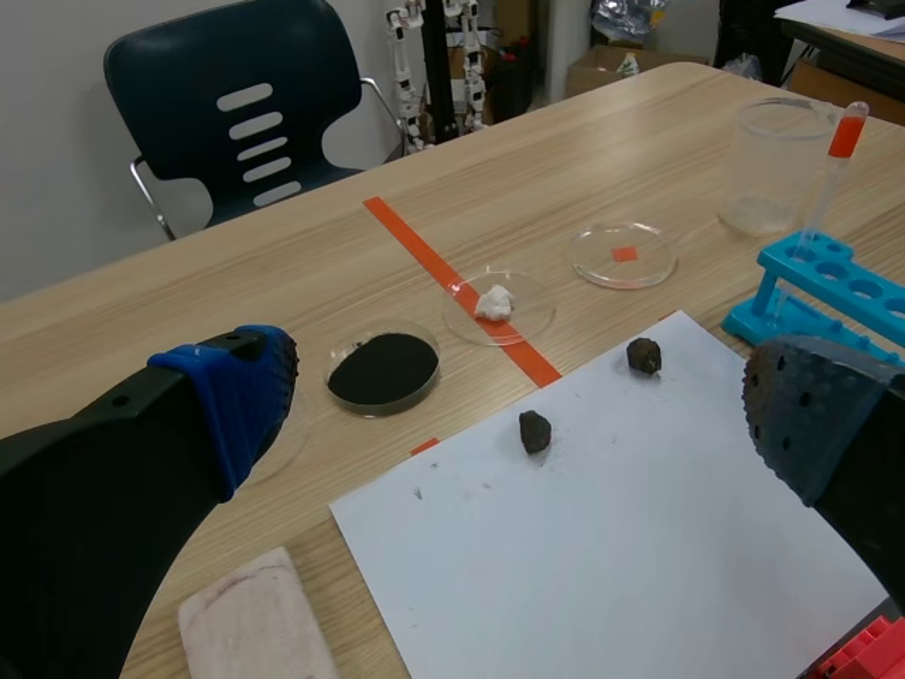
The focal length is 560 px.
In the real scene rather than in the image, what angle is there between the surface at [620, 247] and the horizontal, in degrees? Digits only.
1
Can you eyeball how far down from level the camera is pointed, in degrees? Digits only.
44
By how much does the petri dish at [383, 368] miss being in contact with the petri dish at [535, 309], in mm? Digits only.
19
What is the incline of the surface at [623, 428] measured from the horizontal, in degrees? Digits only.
0
